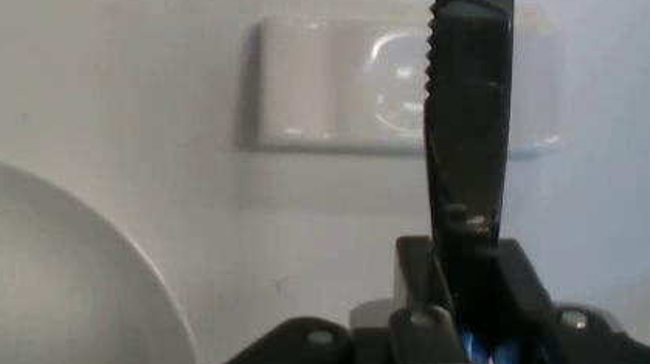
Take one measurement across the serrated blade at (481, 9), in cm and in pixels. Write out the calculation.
Real size ≈ 1.5 cm
Edge pixels: (432, 7), (514, 11)
Size in the image = √((514 - 432)² + (11 - 7)²) = 82 px
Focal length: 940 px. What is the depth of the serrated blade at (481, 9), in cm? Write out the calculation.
Depth = focal length · real size / size in the image = 940 · 1.5 / 82 = 17.2 cm
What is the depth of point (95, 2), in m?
0.325
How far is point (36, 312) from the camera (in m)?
0.318
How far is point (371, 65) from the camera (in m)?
0.321
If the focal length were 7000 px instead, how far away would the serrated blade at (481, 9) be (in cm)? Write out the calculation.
Depth = focal length · real size / size in the image = 7000 · 1.5 / 82 = 128.0 cm
